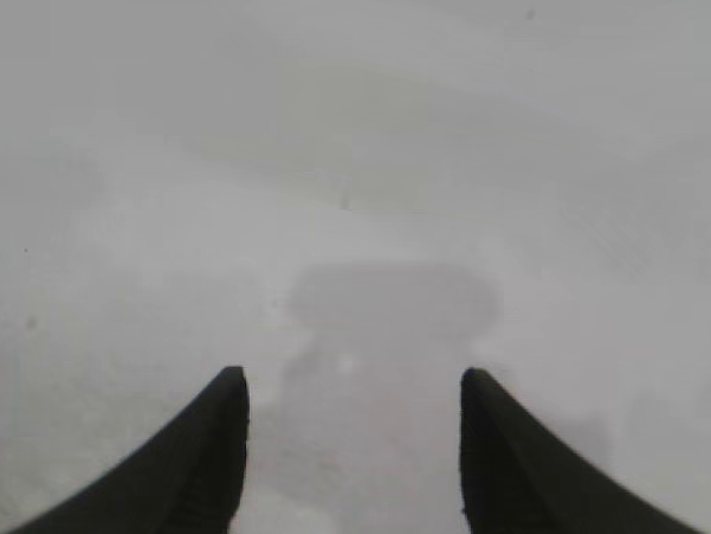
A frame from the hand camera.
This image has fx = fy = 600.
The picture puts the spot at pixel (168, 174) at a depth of 247 millimeters.
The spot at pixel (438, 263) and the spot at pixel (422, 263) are 6 millimeters apart.
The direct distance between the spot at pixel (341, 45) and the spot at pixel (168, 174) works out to 89 millimeters.
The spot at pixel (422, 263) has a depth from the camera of 232 millimeters.
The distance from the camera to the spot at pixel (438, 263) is 232 millimeters.
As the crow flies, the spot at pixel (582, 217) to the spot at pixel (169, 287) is 162 millimeters.
